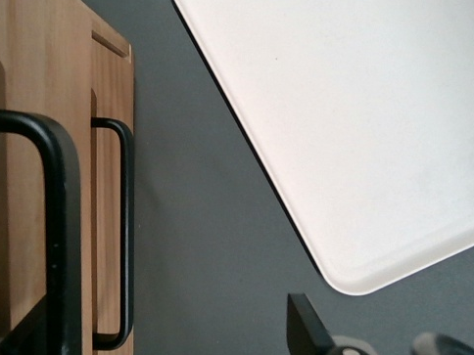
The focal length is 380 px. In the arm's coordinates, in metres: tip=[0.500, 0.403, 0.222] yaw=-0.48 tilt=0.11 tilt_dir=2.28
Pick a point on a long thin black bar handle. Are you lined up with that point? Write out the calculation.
Long thin black bar handle: pixel (61, 230)
Where the gripper would land: (211, 203)
Gap right in the picture ≈ -0.029 m
Gap up in the picture ≈ 0.038 m (measured parallel to the ground, though from here the point appears below the landing spot)
Picture right, in the arm's axes = (cos(yaw), sin(yaw)) = (cos(-0.48), sin(-0.48)) = (0.887, -0.462)
Picture up, in the arm's axes = (-sin(yaw), cos(yaw)) = (0.462, 0.887)
Move = gap right * picture right + gap up * picture up = -0.029 * (0.887, -0.462) + 0.038 * (0.462, 0.887) = (-0.008, 0.047) m
Target = tip + move = (0.500, 0.403) + (-0.008, 0.047) = (0.492, 0.450) m
Distance to move = sqrt((-0.008)^2 + 0.047^2) = 0.048 m
Lined up (within 0.02 m)? 0.048 >= 0.02, so no
